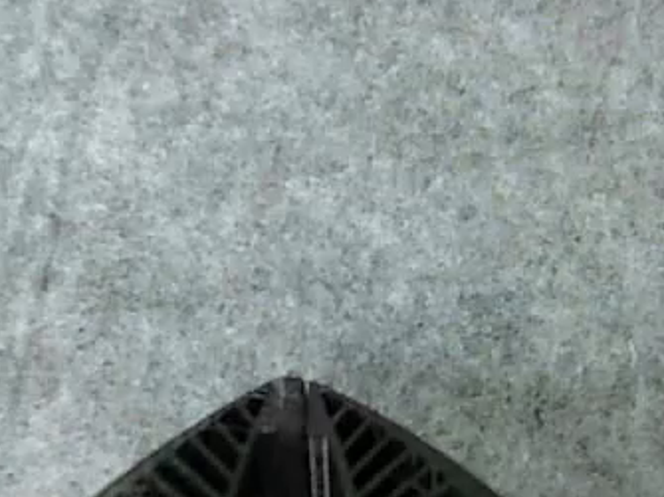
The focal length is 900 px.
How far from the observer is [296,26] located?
143 millimetres

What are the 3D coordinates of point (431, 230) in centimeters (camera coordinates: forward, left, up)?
(13.8, -1.5, 0.3)

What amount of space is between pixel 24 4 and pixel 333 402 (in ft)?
0.278

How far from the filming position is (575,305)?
134 millimetres

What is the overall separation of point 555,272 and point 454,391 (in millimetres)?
23

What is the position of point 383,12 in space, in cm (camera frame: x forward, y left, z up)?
(14.2, -0.8, 3.7)

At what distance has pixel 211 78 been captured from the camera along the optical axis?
0.473 ft

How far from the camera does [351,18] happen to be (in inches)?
5.60

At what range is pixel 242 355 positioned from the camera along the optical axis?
0.459 ft

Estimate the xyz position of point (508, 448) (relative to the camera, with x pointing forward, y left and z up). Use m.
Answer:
(0.134, -0.026, -0.030)

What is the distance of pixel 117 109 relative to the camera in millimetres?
146

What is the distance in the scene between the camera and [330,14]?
14.3 cm

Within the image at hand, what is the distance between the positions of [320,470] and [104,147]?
0.214ft

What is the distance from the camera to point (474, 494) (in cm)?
9.8

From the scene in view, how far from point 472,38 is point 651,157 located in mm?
33

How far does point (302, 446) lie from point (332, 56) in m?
0.062

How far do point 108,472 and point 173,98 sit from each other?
0.060 m

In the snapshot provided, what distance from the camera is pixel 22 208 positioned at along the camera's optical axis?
147 mm
